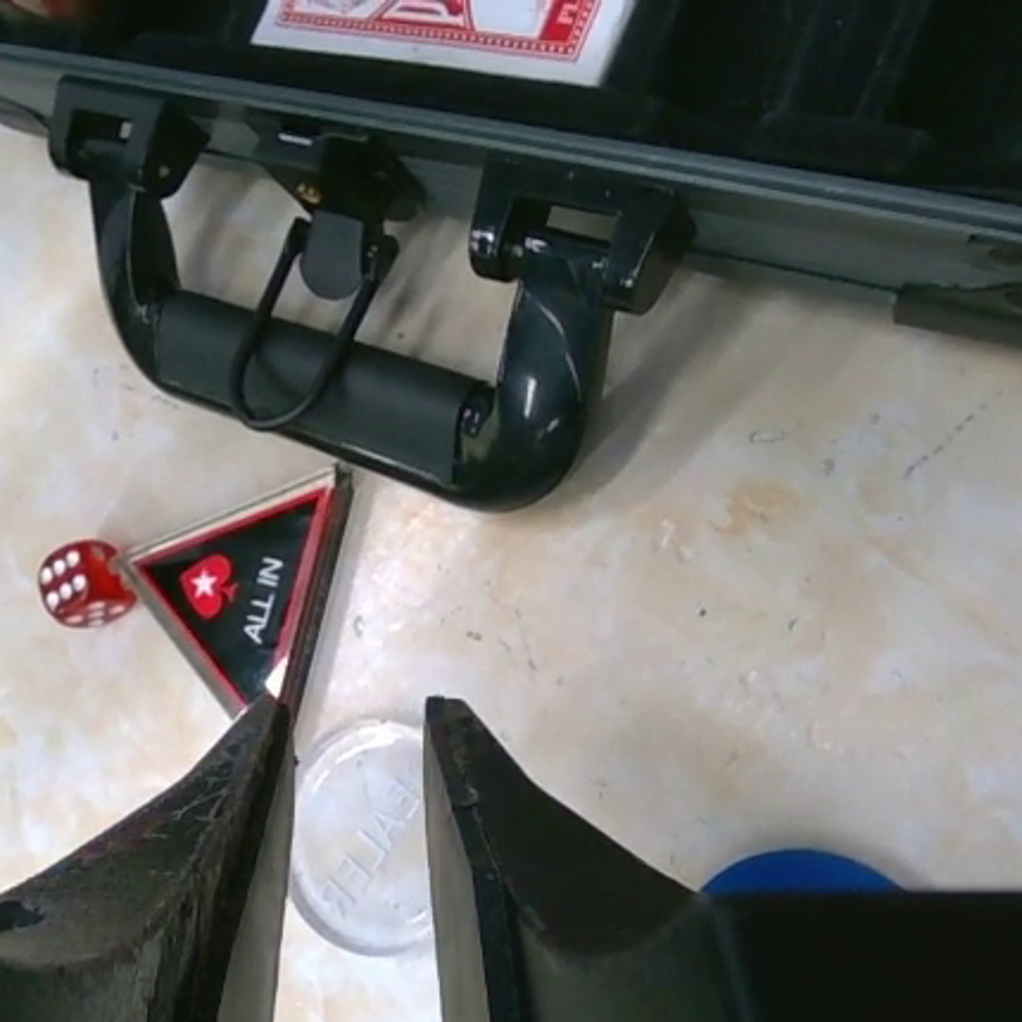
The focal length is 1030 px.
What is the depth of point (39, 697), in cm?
27.9
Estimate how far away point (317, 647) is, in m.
0.240
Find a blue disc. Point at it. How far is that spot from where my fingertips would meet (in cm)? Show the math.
Where the fingertips would meet: at (363, 719), depth ≈ 14.9 cm
Blue disc: at (771, 866), depth ≈ 18.6 cm
Forward = object depth − fingertip depth = 18.6 − 14.9 = 3.7 cm
Right of the fingertips ≈ 7.3 cm
Down from the fingertips ≈ 3.2 cm
Straight-line distance = √(forward² + right² + down²) = √(3.7² + 7.3² + 3.2²) = 8.8 cm
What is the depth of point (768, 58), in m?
0.198
